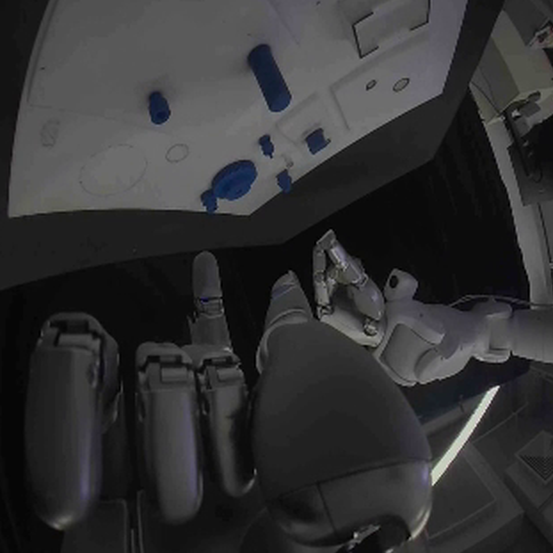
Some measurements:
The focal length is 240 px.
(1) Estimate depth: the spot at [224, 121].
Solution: 19.3 cm.
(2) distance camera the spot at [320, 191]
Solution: 54.3 cm.
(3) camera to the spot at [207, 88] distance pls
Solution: 14.9 cm.
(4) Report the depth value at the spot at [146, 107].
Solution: 13.3 cm.
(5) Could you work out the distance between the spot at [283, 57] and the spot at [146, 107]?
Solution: 9.9 cm.
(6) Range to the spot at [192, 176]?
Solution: 26.1 cm.
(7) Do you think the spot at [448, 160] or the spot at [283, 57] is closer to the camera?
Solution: The spot at [283, 57].
